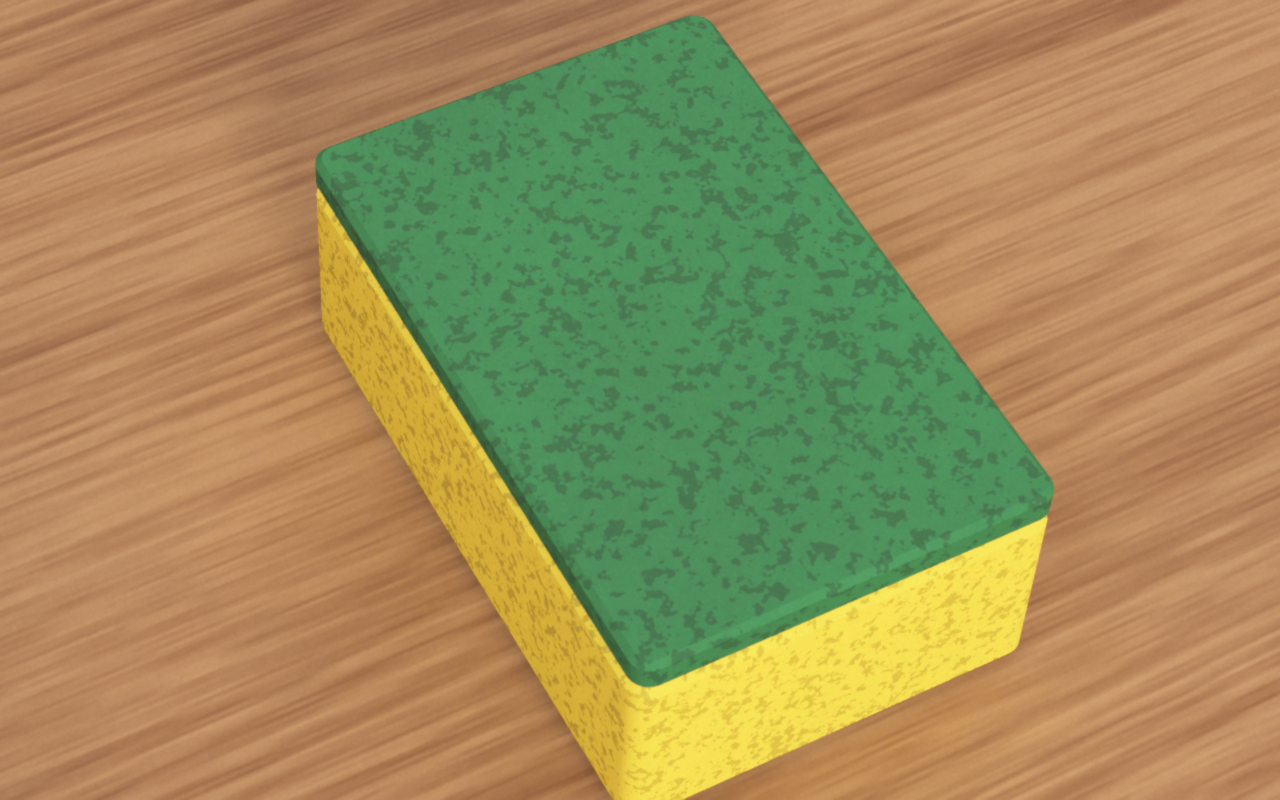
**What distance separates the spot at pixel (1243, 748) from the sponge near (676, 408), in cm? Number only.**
9.7

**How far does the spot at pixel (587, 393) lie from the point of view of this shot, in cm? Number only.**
48.8

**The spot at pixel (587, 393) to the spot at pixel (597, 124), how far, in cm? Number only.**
5.0

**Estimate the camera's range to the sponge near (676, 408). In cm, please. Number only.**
48.7

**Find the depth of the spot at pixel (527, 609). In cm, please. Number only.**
49.7

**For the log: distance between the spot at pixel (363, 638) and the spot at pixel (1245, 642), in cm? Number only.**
12.9

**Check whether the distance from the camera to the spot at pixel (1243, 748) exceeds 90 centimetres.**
no

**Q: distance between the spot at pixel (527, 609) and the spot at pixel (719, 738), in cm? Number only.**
3.4

